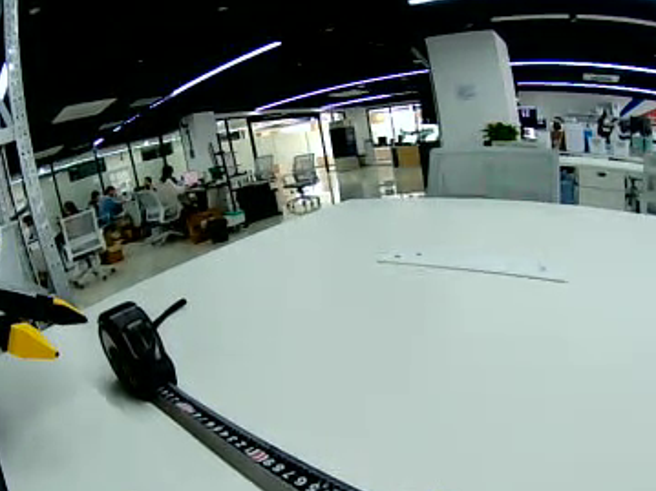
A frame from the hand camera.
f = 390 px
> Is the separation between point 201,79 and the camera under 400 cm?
No
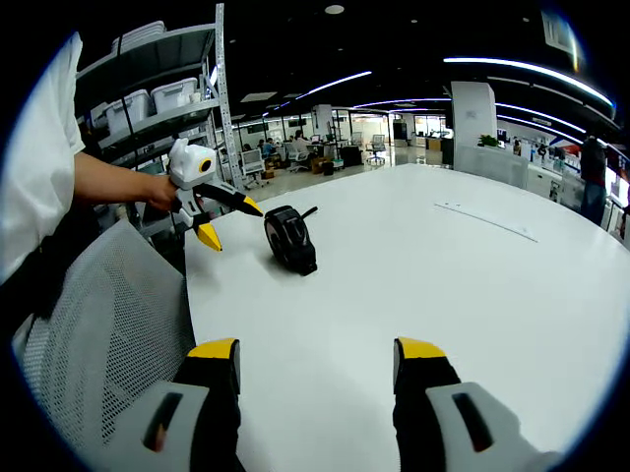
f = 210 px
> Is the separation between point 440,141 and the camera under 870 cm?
Yes
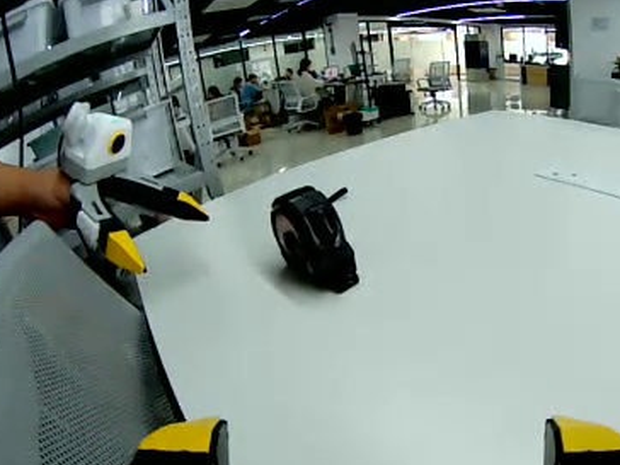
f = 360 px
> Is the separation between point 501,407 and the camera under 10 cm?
No
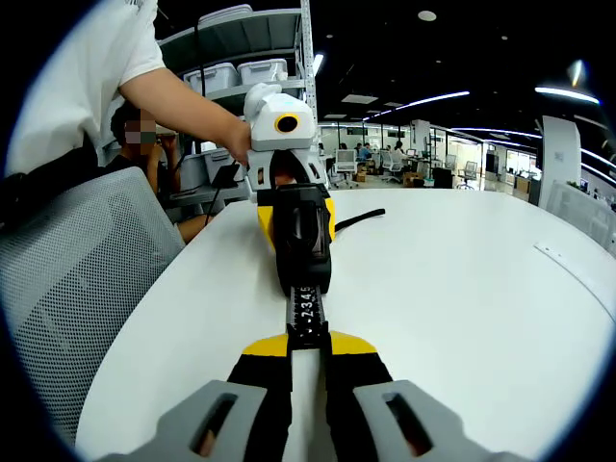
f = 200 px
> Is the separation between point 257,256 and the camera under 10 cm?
No
